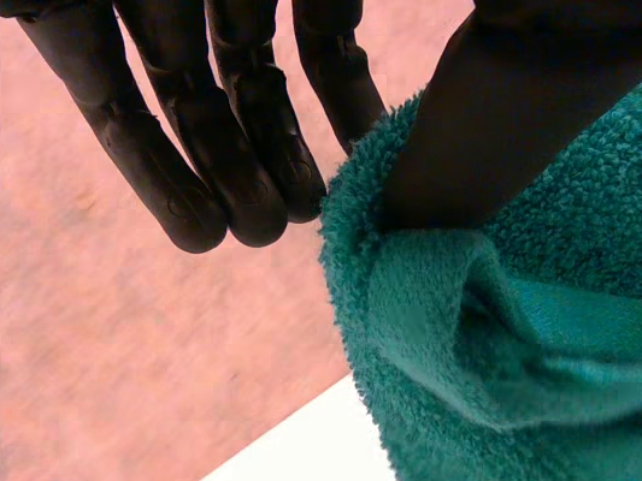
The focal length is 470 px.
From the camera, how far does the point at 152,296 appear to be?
0.634 m

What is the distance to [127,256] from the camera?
2.047 ft

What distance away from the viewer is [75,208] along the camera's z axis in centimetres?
60.5

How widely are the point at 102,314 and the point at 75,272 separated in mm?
66

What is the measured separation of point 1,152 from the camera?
0.580m

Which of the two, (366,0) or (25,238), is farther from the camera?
(366,0)

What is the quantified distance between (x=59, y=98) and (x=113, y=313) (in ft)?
0.940

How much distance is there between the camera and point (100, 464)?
0.617 metres

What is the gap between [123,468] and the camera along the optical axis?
2.052 ft

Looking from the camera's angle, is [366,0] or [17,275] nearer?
[17,275]

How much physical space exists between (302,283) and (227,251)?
4.71 inches

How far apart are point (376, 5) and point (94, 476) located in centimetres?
79.6

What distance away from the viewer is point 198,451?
2.150 ft

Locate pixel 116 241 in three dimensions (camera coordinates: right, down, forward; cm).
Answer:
(-27.2, 0.1, 62.0)

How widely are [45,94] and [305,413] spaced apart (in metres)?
0.552

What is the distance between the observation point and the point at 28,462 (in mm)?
592

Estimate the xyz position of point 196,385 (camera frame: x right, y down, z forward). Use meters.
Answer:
(-0.174, 0.204, 0.654)

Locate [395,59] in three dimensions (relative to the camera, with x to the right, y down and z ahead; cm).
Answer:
(11.6, -28.4, 74.7)

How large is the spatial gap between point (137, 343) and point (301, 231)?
27.4 cm

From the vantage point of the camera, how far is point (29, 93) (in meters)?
0.587

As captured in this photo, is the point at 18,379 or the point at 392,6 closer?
the point at 18,379
